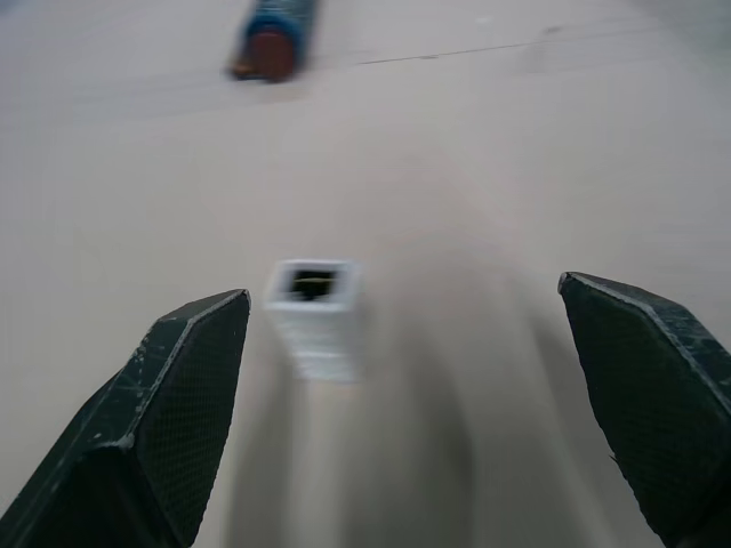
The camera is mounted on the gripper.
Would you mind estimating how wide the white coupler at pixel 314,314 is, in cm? 2.0 cm.
